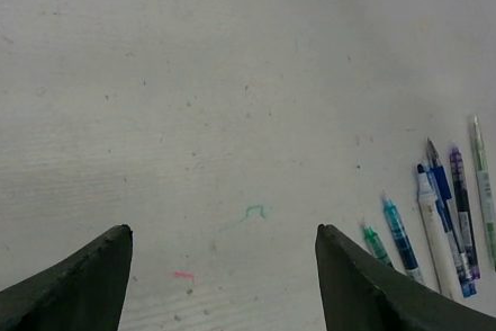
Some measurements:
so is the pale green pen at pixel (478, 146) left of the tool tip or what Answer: No
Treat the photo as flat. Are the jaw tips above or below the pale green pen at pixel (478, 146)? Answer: Below
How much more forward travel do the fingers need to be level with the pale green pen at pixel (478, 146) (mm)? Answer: 201
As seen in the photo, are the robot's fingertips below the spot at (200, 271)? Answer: No
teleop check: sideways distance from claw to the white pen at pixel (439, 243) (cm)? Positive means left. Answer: -15.8
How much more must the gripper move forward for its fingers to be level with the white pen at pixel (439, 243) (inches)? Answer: 4.1
